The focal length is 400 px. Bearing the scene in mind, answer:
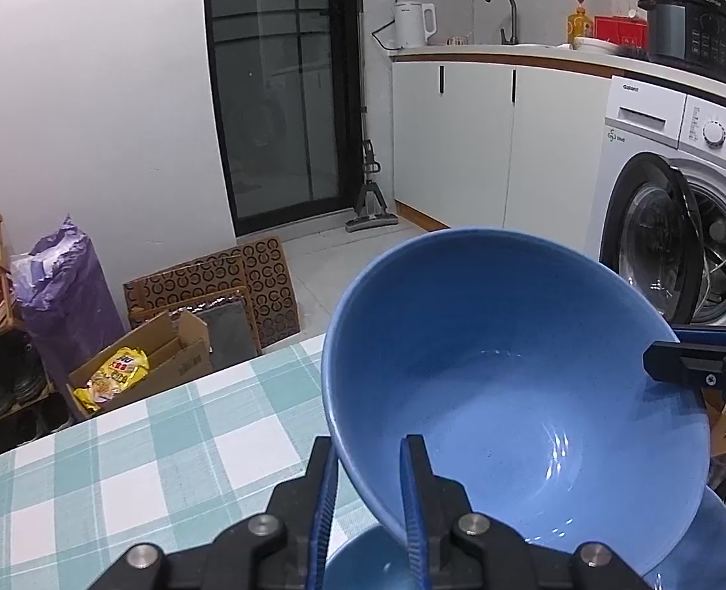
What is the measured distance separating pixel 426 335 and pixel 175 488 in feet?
1.055

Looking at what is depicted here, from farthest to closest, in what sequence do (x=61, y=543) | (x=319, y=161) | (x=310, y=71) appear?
(x=319, y=161), (x=310, y=71), (x=61, y=543)

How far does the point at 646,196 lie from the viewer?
748 millimetres

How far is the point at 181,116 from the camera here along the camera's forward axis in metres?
0.913

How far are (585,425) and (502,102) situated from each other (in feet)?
4.479

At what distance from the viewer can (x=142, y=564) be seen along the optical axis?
2.21 inches

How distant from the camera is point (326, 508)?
86mm

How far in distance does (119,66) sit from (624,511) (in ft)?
3.874

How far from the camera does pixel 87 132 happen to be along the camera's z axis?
2.600 feet

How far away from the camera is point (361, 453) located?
0.131m

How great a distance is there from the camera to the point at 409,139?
1825 mm

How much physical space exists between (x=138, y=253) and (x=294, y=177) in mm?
998

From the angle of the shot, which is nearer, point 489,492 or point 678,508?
point 678,508

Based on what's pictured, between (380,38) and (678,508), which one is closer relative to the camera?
(678,508)

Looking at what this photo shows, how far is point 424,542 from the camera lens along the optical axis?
2.78 inches

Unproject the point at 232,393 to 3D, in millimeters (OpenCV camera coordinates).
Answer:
(-161, 118, 464)

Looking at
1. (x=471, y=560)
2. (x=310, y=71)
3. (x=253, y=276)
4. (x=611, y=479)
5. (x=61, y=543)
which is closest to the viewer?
(x=471, y=560)

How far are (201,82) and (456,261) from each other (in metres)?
1.007

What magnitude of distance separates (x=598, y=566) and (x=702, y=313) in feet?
3.466

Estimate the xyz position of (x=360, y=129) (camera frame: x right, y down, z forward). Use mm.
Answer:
(-15, -806, 1829)

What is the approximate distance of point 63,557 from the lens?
25.7 cm

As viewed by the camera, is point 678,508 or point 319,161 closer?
point 678,508

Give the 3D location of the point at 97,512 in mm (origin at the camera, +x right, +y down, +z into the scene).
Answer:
(-287, 220, 310)
